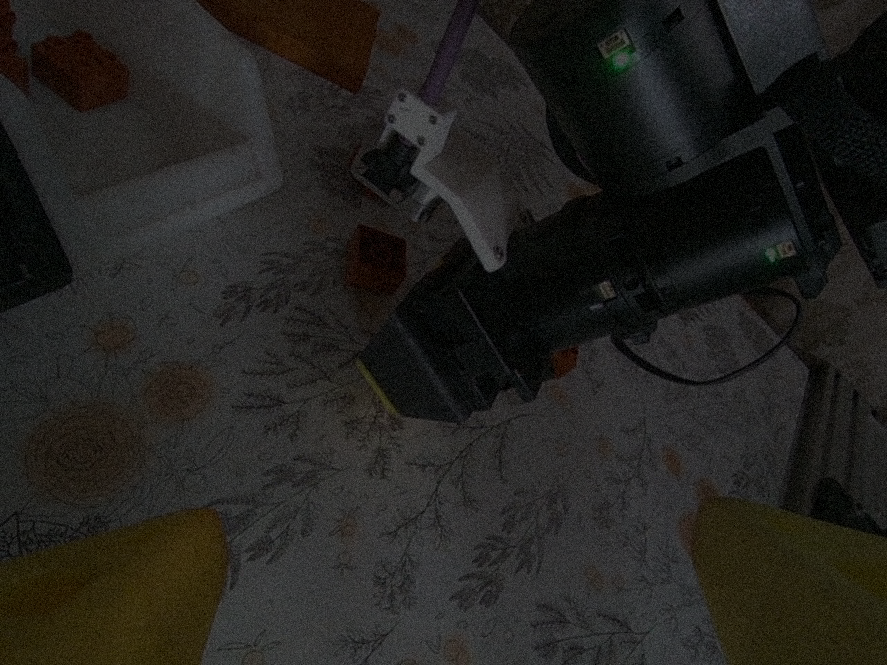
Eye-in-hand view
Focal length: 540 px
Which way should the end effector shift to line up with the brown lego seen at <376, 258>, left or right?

From what I can see, left.

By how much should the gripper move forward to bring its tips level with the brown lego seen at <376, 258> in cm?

23.8 centimeters.

